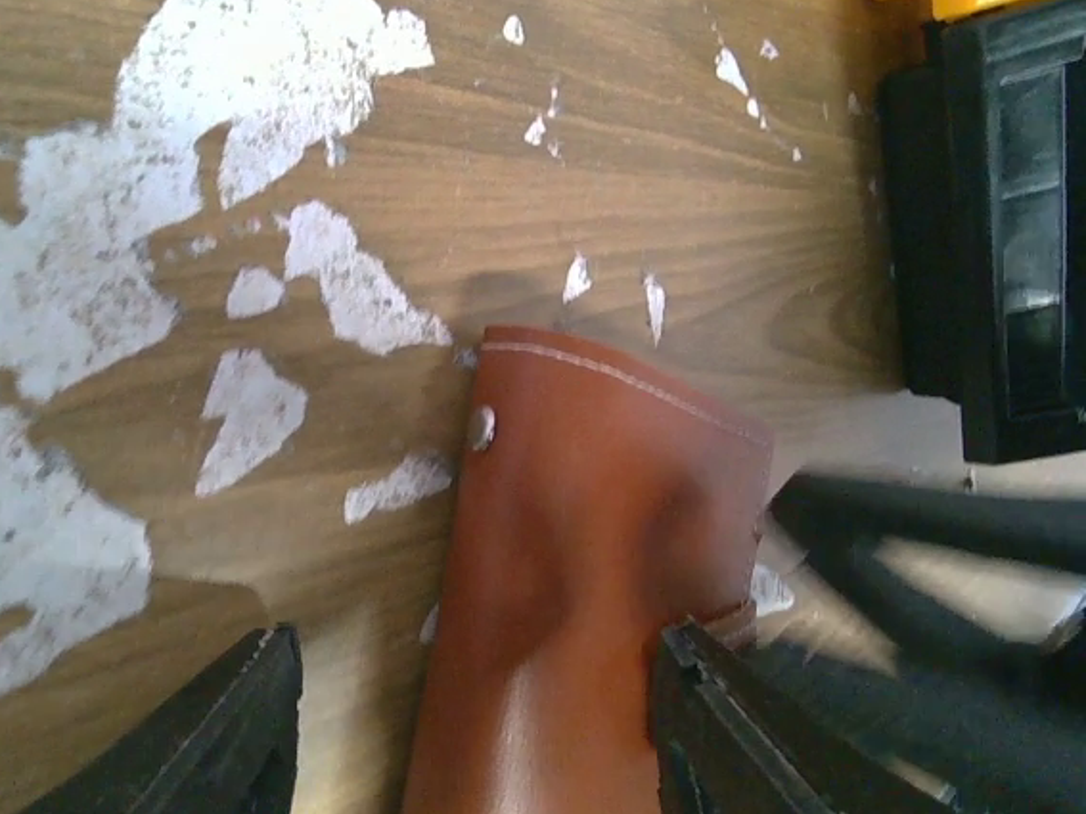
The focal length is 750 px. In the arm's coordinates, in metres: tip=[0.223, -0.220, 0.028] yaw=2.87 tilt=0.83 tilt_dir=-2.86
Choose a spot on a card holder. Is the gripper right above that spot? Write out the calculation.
Card holder: at (598, 571)
Where the gripper would land: (382, 633)
Offset right in the image ≈ 0.026 m
Offset up in the image ≈ 0.008 m
Image right, in the arm's axes = (cos(yaw), sin(yaw)) = (cos(2.87), sin(2.87)) = (-0.963, 0.268)
Image up, in the arm's axes = (-sin(yaw), cos(yaw)) = (-0.268, -0.963)
Move = offset right · image right + offset up · image up = 0.026 · (-0.963, 0.268) + 0.008 · (-0.268, -0.963) = (-0.027, -0.001) m
New position = tip + move = (0.223, -0.220) + (-0.027, -0.001) = (0.196, -0.221) m
Distance to move = √((-0.027)² + (-0.001)²) = 0.027 m
Lined up (within 0.02 m)? 0.027 ≥ 0.02, so no
